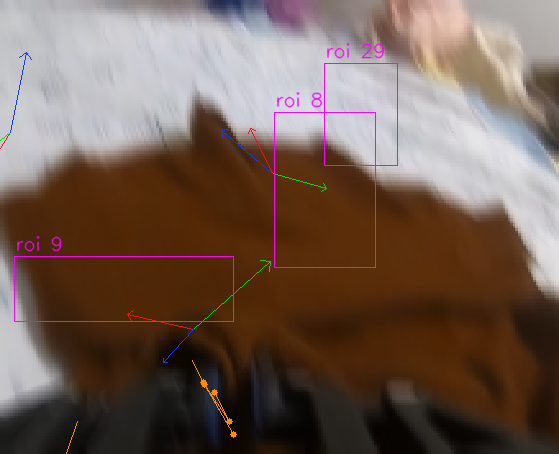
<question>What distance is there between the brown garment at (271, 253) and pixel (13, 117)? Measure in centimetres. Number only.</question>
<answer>26.1</answer>
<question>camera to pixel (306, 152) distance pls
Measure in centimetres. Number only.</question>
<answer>46.5</answer>
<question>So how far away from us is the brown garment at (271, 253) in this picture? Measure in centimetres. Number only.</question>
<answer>29.9</answer>
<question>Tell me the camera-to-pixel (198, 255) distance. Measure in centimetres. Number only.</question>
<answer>27.0</answer>
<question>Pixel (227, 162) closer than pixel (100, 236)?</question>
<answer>no</answer>
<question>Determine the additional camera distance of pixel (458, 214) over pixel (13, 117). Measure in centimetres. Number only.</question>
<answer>9.4</answer>
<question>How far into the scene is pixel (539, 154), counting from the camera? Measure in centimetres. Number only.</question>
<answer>75.7</answer>
